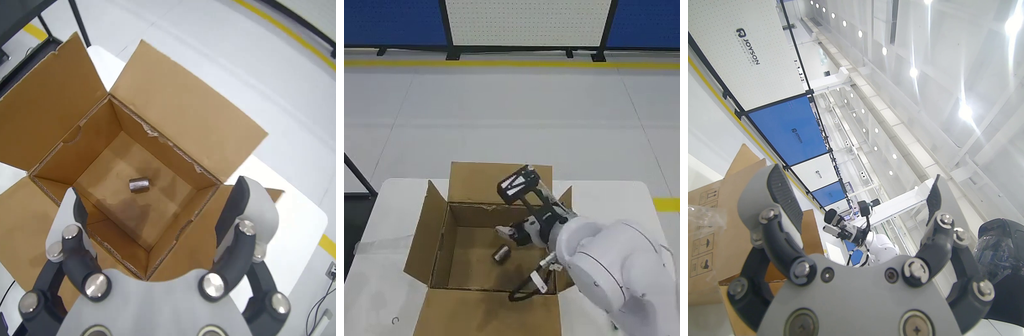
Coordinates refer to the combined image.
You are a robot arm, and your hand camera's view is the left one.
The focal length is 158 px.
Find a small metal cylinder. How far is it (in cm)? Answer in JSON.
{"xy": [139, 186], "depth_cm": 41.9}
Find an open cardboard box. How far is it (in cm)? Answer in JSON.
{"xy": [187, 107], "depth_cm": 29.4}
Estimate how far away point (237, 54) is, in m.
1.342
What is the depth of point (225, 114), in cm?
28.2
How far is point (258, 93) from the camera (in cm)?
126.9
